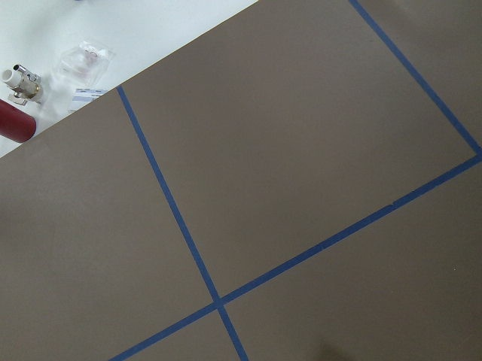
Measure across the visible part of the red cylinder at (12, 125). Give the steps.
True size ~ 6.1 cm
Opposite edges: (6, 138), (20, 110)
Size in the image = sqrt((20 - 6)**2 + (138 - 110)**2) = 31 px
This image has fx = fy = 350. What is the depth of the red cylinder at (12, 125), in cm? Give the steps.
Depth = focal length * true size / size in the image = 350 * 6.1 / 31 = 68.9 cm
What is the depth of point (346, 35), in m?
0.538
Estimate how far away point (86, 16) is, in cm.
78.7
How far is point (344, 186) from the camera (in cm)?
48.3
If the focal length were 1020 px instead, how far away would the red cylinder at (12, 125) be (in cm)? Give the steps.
Depth = focal length * true size / size in the image = 1020 * 6.1 / 31 = 200.7 cm
